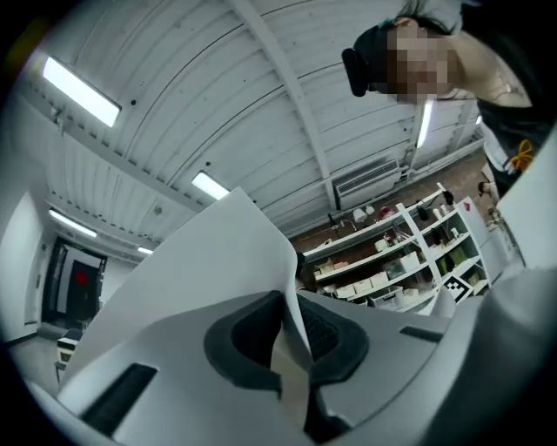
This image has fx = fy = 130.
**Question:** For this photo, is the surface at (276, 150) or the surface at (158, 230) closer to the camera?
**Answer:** the surface at (276, 150)

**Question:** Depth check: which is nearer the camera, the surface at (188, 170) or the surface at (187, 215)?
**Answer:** the surface at (188, 170)

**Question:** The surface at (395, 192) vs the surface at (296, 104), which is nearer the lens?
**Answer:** the surface at (296, 104)

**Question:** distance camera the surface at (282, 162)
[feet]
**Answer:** around 6.0 feet

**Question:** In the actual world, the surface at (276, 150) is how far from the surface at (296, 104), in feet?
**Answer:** around 2.2 feet

